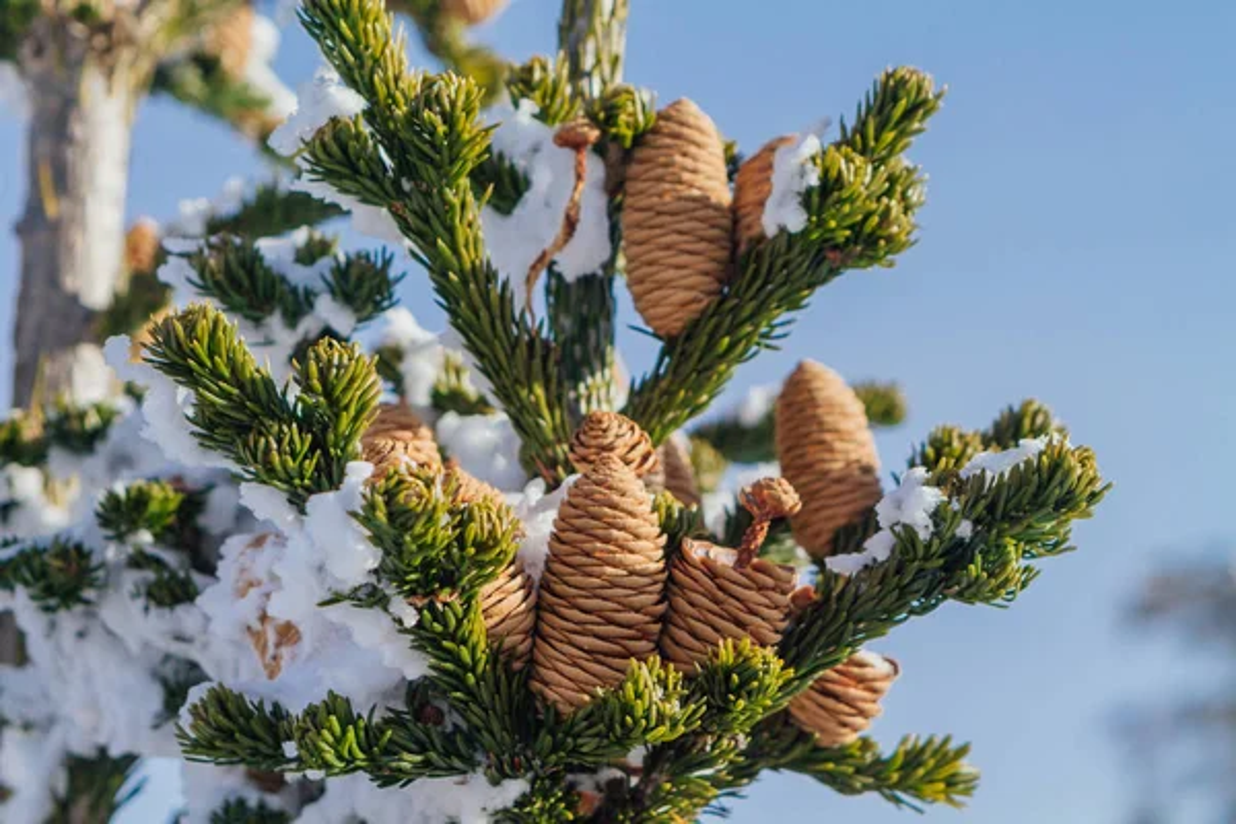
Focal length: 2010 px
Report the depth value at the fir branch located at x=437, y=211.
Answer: The z-distance from the camera to the fir branch located at x=437, y=211 is 59.7 cm.
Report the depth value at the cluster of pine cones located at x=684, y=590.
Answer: The z-distance from the camera to the cluster of pine cones located at x=684, y=590 is 56.4 cm.
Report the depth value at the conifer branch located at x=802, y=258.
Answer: The z-distance from the camera to the conifer branch located at x=802, y=258 is 61.1 cm.
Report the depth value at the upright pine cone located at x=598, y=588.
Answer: The z-distance from the camera to the upright pine cone located at x=598, y=588 is 55.3 cm.
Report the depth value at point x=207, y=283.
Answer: The z-distance from the camera to point x=207, y=283 is 65.9 cm.
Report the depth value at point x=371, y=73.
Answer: The z-distance from the camera to point x=371, y=73 is 58.2 cm.
